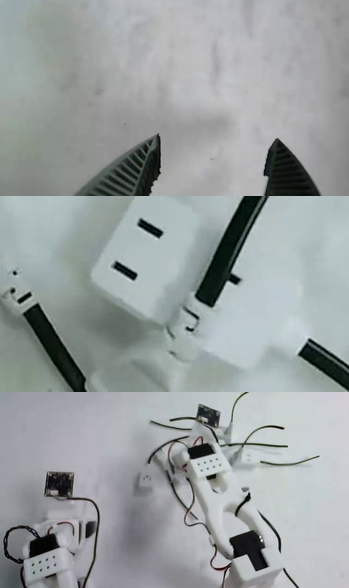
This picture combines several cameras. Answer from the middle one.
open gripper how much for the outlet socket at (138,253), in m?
0.023m
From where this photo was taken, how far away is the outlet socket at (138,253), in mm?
Roughly 152mm.
